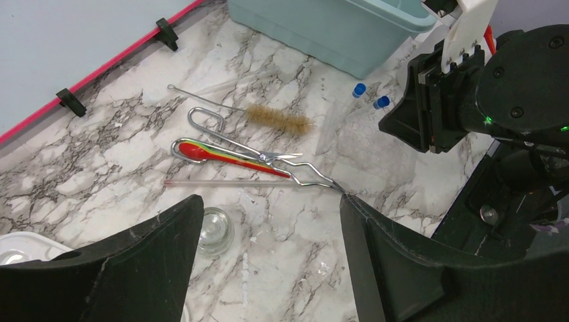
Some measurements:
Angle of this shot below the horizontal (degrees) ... 67
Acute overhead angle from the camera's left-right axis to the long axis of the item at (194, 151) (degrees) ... 8
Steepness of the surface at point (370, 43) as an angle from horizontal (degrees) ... 81
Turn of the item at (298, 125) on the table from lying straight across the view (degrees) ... 12
